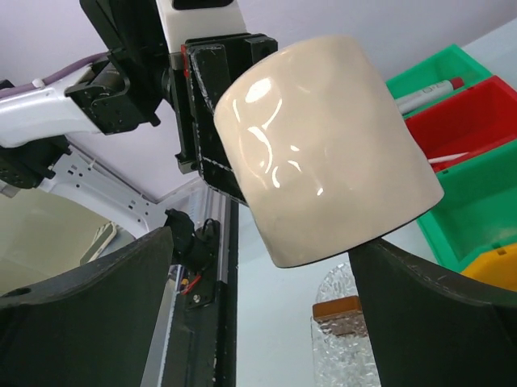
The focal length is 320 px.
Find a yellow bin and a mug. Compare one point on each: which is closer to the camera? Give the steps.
Yellow bin: pixel (494, 268), depth ~ 32.0 cm
Mug: pixel (333, 172), depth ~ 12.5 cm
Compare the depths: 12.5 < 32.0
Answer: mug
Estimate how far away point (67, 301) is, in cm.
6.8
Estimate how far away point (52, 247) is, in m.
1.145
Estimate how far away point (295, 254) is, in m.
0.137
